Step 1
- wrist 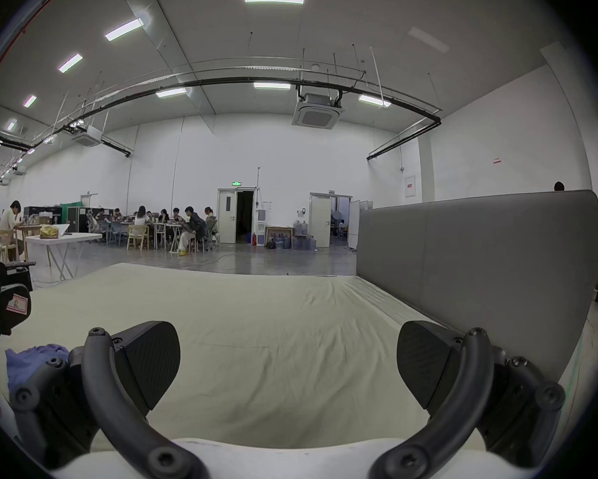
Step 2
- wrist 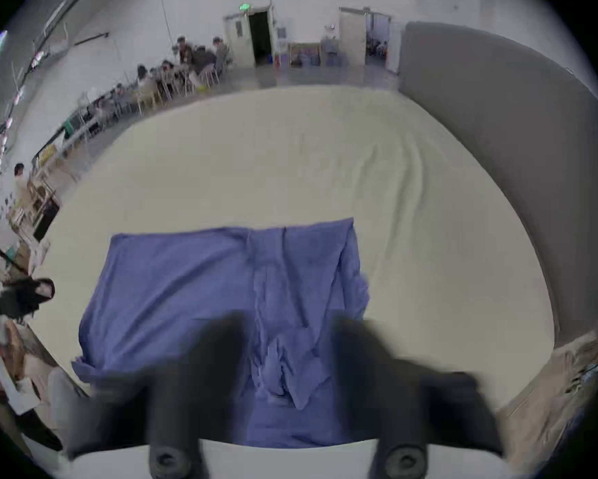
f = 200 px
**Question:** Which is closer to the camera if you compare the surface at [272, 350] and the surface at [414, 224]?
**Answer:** the surface at [272, 350]

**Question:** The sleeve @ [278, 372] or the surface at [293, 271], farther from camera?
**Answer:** the surface at [293, 271]

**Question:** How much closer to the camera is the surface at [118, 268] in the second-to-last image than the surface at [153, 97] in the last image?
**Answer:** 6.7ft

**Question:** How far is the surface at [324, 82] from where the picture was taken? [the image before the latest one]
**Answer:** around 14.9ft

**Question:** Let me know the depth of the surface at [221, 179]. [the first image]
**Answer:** around 22.7ft

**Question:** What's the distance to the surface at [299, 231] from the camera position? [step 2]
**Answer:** around 1.1ft

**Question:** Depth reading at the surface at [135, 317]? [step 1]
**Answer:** around 1.8ft

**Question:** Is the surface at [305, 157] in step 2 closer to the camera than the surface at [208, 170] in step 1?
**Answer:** yep

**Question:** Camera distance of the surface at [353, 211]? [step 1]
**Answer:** around 24.4ft

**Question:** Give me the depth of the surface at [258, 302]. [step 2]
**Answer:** around 0.9ft

